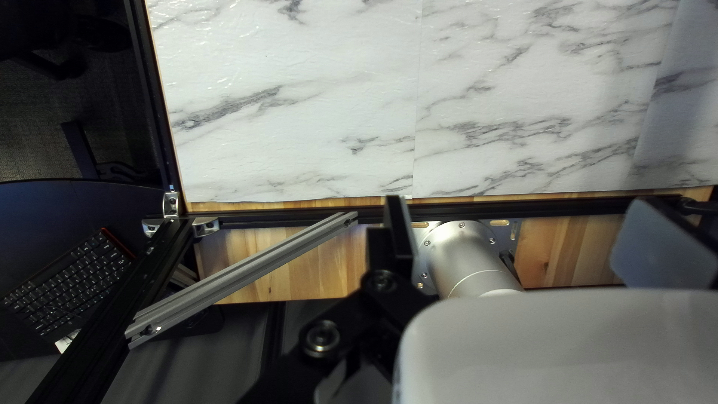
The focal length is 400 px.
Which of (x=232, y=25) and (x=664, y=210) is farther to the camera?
(x=232, y=25)

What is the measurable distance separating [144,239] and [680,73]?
2.899 ft

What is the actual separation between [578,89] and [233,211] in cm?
47.8

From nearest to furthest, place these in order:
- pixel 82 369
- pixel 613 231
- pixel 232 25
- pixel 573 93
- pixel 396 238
pixel 396 238
pixel 82 369
pixel 232 25
pixel 573 93
pixel 613 231

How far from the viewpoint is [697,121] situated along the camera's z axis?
534mm

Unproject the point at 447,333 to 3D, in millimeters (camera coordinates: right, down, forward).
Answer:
(17, 23, 70)

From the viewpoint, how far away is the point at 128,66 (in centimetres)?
127.9

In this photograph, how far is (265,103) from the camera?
484mm

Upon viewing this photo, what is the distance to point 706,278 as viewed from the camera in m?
0.110

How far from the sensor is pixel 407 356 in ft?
0.228

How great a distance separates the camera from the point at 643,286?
133 mm

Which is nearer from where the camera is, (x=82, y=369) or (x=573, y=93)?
(x=82, y=369)

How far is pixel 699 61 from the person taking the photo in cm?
50.0

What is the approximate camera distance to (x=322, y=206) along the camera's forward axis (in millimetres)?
547

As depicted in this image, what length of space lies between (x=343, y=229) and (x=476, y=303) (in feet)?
1.469

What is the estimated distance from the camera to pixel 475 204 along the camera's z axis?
0.563m

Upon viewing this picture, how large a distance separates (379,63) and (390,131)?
0.086m

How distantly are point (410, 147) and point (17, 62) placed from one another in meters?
1.290

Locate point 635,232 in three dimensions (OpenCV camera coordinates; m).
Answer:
(0.100, 0.010, 0.138)

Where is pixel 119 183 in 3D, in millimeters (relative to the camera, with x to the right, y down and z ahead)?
(-414, -35, 708)

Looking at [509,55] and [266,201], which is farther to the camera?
[266,201]

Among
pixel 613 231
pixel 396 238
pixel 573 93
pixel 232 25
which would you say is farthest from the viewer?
pixel 613 231

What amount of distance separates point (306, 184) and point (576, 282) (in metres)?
0.460
